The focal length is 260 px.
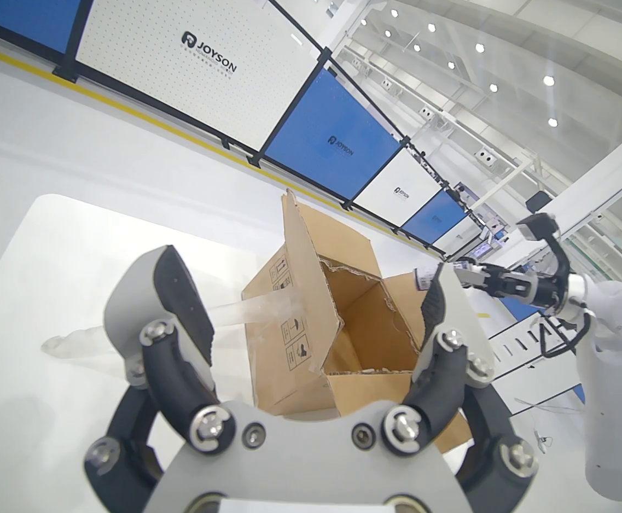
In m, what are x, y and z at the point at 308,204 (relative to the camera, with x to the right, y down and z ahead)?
(-0.025, -0.553, 2.752)

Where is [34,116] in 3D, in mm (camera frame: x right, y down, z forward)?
(-1463, -740, 1240)

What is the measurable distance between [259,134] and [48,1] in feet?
5.19

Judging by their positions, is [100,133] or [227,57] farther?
[227,57]

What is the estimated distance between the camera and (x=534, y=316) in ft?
7.88

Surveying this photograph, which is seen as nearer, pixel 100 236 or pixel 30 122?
pixel 100 236

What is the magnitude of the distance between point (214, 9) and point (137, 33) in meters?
0.54

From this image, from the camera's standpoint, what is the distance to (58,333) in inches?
11.98

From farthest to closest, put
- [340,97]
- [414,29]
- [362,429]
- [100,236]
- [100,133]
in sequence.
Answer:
[414,29] > [340,97] > [100,133] > [100,236] > [362,429]

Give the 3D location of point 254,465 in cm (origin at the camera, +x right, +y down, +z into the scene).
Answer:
(-1.2, 4.5, 5.5)

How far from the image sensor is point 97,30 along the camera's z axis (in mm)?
1500

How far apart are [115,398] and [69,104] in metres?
2.02

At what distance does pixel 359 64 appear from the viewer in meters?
6.17

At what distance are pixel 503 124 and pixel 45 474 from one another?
7836 millimetres

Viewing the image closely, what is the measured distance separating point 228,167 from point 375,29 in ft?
21.88

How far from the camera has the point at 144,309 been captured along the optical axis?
78 mm

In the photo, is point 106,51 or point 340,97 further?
point 340,97

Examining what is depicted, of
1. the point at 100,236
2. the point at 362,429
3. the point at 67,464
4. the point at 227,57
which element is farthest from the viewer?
the point at 227,57

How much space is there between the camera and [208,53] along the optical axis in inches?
71.31

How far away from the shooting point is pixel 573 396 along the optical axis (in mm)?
3552

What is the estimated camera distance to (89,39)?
1.52m

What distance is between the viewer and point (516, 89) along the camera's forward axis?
16.562 feet

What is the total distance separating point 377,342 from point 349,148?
2.65m
